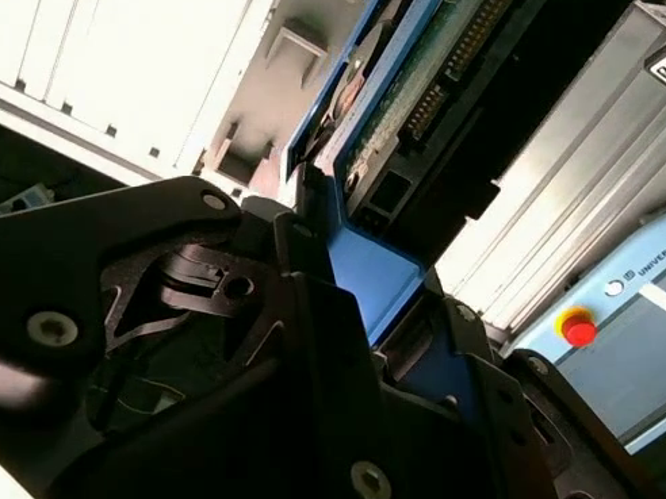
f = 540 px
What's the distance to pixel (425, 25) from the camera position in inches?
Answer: approximately 5.8 inches
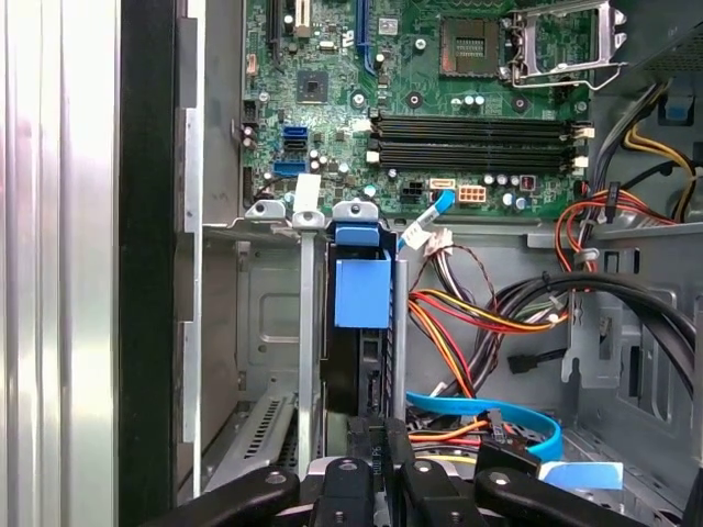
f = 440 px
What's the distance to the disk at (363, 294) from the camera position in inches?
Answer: approximately 6.5 inches
